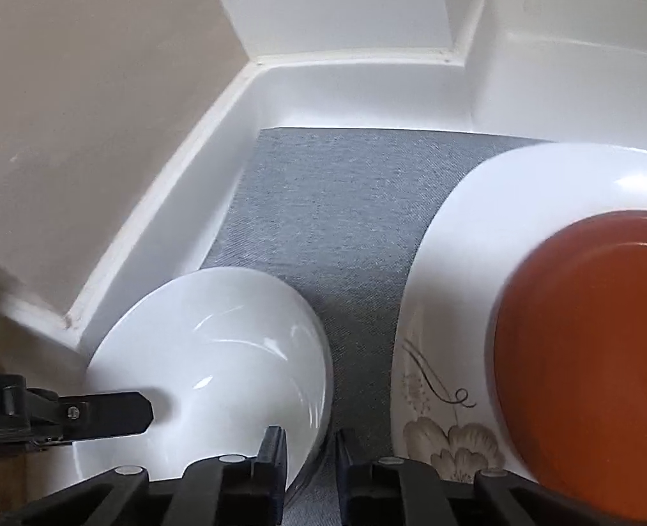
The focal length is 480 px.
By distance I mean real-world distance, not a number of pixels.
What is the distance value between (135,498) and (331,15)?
0.289 meters

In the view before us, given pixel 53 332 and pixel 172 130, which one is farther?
pixel 172 130

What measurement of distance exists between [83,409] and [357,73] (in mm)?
256

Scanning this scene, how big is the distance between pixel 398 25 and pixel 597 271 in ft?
0.605

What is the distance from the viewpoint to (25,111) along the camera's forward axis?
0.608ft

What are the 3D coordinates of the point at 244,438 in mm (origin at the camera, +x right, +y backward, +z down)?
(-33, -185, 72)

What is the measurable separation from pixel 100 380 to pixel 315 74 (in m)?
0.237

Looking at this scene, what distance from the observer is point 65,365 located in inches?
11.12

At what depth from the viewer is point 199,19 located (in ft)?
0.901

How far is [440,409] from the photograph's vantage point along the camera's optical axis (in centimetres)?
16.9

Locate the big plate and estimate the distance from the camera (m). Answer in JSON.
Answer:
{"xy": [453, 293], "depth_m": 0.198}

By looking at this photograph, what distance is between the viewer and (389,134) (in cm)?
29.5

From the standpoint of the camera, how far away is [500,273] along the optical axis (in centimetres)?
20.7

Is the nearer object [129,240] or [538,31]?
[129,240]

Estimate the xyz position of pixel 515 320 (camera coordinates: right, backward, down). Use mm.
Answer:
(83, -192, 23)

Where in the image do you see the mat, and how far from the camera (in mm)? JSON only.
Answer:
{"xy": [343, 203], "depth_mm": 275}

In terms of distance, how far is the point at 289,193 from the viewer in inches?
11.40

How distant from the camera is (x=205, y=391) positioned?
7.65 inches
